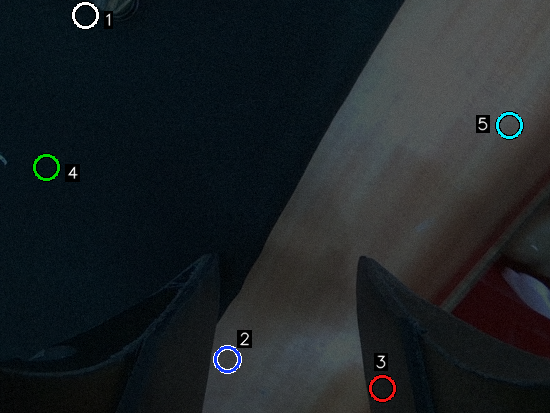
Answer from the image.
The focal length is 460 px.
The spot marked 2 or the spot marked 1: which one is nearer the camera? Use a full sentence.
Weighing the spot marked 2 against the spot marked 1 for camera distance, the nearer is the spot marked 1.

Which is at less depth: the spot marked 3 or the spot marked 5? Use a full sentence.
Of the spot marked 3 and the spot marked 5, the shallower in depth is the spot marked 3.

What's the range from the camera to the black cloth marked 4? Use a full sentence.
In camera coordinates, the black cloth marked 4 has a depth of 14.1 centimetres.

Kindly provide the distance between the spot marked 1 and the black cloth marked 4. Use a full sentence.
The spot marked 1 and the black cloth marked 4 are 4.7 centimetres apart.

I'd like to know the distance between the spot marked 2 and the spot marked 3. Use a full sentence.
In the real scene, the spot marked 2 and the spot marked 3 are separated by 7.2 centimetres, point to point.

